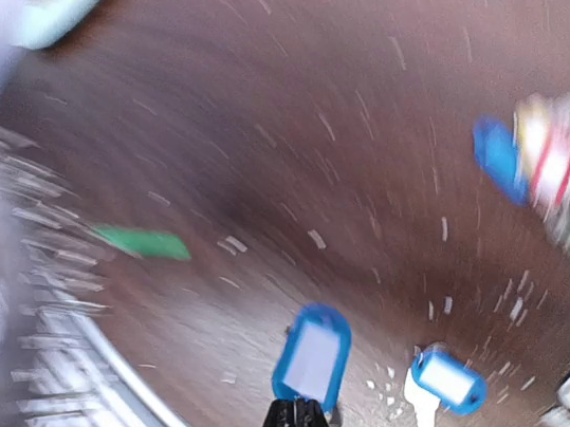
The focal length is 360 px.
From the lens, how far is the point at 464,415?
6.62 inches

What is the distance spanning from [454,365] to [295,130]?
17.9 cm

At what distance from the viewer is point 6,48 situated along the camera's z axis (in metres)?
0.412

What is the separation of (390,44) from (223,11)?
154mm

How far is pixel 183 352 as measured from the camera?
227 millimetres

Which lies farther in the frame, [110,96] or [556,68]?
[110,96]

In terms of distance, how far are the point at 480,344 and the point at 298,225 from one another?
0.434ft

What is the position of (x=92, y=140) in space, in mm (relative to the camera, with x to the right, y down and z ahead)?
(-179, -69, 297)

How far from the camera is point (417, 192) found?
206 mm

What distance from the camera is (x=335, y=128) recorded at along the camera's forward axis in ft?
0.756

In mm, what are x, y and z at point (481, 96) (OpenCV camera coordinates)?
(130, -79, 206)

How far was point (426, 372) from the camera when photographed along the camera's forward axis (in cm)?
17.7

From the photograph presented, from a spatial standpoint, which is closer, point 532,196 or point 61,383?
point 532,196

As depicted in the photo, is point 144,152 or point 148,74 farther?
point 148,74

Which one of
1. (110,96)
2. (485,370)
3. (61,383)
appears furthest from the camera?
(110,96)

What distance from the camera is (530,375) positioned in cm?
16.2

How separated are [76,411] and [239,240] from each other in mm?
215

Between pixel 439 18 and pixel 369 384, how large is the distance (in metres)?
0.259

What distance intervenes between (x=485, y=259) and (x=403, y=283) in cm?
5.2

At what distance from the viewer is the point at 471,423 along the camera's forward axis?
166mm

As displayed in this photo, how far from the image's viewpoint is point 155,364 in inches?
9.08

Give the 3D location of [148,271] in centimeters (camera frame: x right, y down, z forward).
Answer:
(-10.0, 4.2, 24.8)

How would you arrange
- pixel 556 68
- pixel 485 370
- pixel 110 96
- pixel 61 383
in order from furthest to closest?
pixel 110 96 > pixel 61 383 > pixel 556 68 > pixel 485 370
